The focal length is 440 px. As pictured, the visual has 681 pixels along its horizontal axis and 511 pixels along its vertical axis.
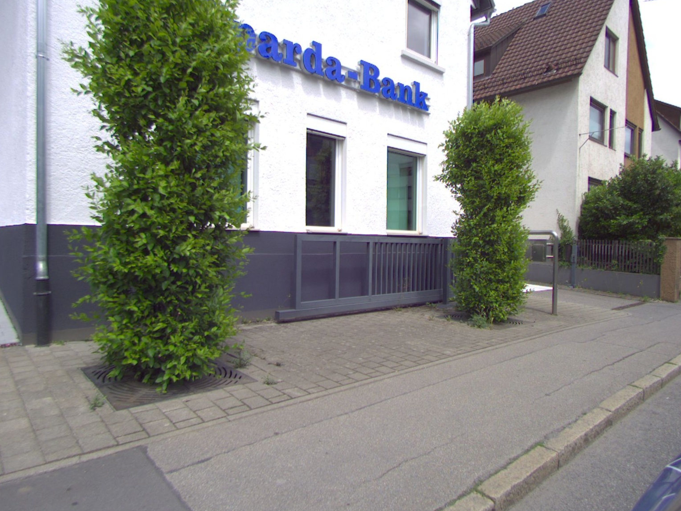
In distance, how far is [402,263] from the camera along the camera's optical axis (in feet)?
28.9

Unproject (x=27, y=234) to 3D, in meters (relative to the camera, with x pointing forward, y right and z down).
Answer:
(4.83, -3.51, -0.23)

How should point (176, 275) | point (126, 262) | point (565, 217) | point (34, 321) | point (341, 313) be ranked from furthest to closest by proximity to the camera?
point (565, 217) → point (341, 313) → point (34, 321) → point (176, 275) → point (126, 262)

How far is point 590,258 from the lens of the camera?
14.7m

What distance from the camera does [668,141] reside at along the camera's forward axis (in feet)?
85.6

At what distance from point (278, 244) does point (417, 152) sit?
4363 millimetres

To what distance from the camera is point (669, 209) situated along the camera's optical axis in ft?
45.1

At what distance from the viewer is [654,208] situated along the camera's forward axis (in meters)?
13.9

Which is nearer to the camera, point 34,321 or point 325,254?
point 34,321

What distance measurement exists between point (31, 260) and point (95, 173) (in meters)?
1.62

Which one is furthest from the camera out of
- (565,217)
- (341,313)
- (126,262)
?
(565,217)

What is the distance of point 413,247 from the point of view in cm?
952

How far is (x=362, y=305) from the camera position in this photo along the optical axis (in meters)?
8.00

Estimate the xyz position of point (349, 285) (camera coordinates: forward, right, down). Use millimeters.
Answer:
(8241, 157, 541)

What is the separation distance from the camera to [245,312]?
679cm

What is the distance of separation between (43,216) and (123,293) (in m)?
1.81

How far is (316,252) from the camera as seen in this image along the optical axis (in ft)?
25.2

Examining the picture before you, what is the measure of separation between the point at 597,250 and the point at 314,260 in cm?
1106

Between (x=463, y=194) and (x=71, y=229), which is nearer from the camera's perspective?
(x=71, y=229)

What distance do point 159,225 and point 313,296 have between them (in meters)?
4.20

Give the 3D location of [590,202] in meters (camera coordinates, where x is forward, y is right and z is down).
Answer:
(15.06, 8.35, -1.70)

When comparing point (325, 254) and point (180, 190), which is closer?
point (180, 190)

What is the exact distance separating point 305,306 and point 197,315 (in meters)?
1.70
